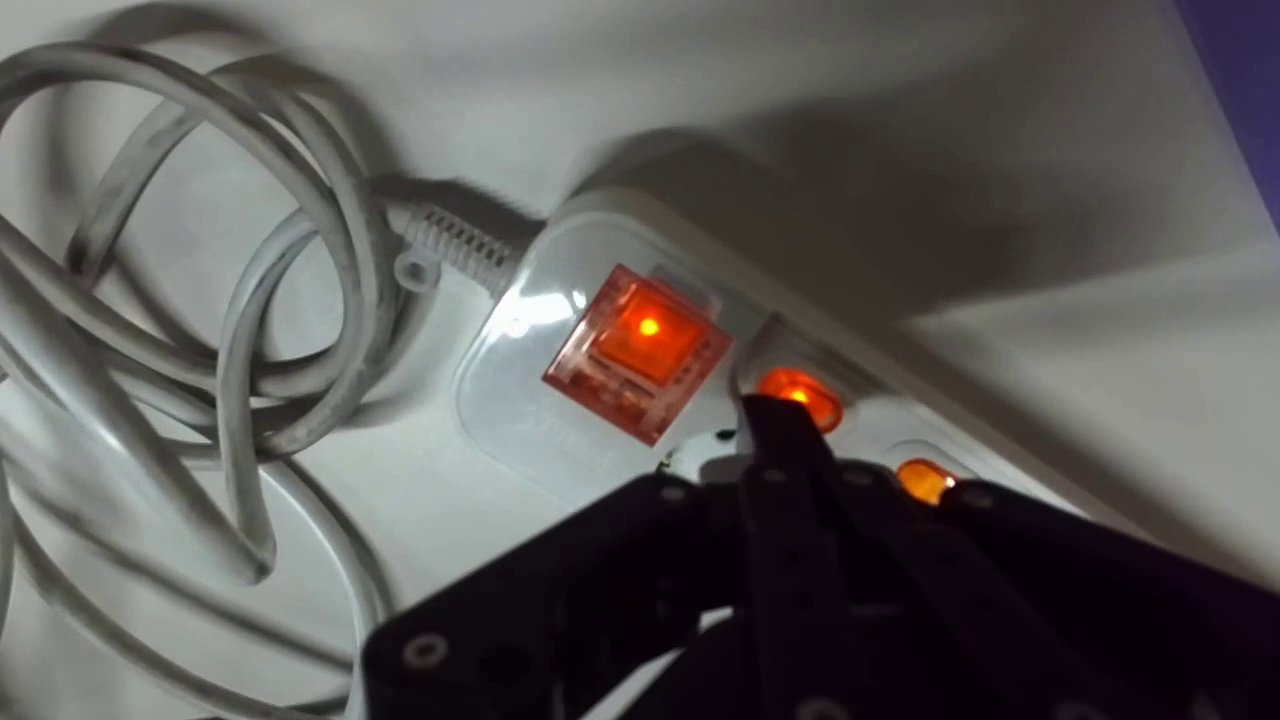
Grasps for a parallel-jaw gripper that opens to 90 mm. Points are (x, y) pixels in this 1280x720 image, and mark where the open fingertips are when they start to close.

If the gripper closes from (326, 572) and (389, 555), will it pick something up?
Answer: Yes

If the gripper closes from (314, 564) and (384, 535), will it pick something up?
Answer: Yes

